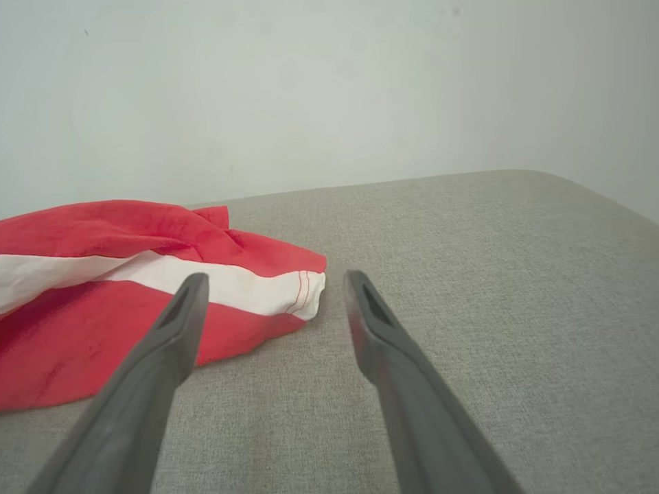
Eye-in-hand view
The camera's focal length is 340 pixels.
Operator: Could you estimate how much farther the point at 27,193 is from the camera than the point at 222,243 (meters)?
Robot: 0.349 m
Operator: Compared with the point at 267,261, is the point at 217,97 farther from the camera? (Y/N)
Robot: Y
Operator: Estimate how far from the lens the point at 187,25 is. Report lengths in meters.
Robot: 0.533 m
